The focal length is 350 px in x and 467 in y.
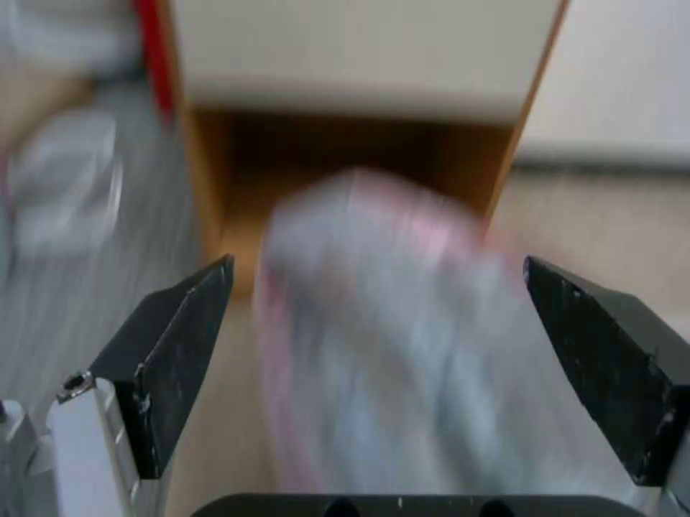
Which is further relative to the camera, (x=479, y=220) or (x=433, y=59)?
(x=479, y=220)

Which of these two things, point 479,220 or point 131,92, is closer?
point 479,220

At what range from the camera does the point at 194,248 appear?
546 millimetres

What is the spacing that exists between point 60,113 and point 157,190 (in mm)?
264

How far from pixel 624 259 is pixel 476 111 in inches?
17.62

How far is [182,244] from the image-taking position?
0.548 meters

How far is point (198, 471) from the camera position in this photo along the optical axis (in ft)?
1.275

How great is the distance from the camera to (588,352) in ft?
0.303

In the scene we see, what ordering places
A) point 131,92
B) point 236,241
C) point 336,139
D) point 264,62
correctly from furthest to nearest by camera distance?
point 131,92
point 336,139
point 236,241
point 264,62

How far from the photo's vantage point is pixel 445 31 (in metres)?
0.347

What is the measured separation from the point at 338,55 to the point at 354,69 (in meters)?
0.021

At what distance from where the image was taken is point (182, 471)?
387 mm

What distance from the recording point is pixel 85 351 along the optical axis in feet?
1.440

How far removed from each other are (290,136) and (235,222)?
0.582 ft

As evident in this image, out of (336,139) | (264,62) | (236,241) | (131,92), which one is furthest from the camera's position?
(131,92)

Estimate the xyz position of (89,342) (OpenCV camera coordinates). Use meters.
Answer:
(-0.328, 0.080, 0.446)

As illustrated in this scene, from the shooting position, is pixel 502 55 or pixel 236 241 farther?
pixel 236 241

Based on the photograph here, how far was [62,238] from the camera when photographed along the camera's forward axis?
1.731 feet

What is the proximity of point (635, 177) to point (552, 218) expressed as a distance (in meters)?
0.293

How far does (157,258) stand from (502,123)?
0.511 m

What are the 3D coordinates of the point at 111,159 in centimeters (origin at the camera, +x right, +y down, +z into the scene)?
(-41.9, -13.4, 62.6)

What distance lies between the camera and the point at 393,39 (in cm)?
34.9

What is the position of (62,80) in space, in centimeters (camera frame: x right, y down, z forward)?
(-58.8, -27.8, 72.4)
